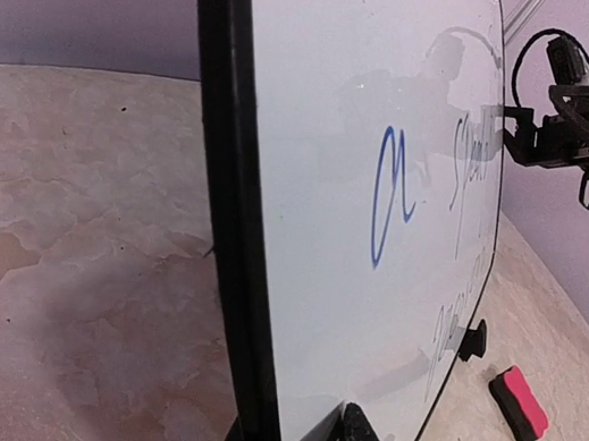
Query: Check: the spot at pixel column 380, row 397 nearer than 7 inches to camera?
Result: Yes
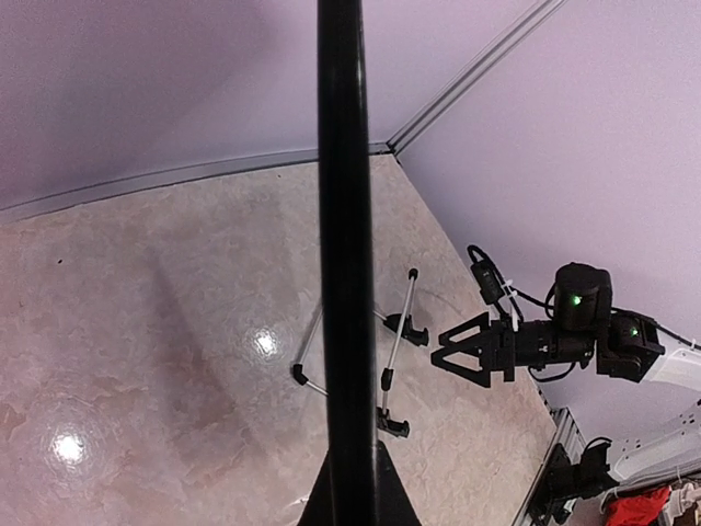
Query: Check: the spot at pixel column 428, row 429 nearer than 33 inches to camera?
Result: Yes
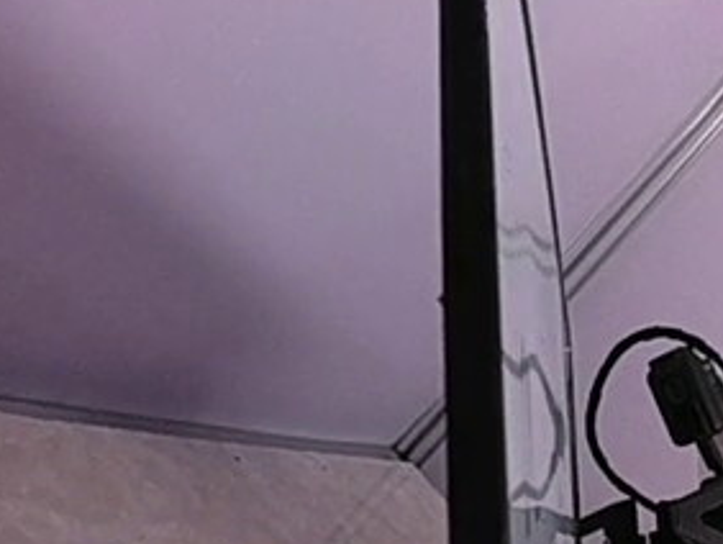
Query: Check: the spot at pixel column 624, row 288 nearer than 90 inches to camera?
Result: Yes
